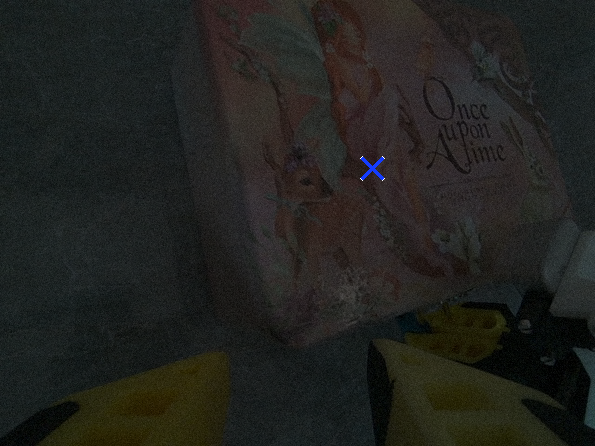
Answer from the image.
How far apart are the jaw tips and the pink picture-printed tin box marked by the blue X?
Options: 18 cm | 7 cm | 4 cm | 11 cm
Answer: 11 cm
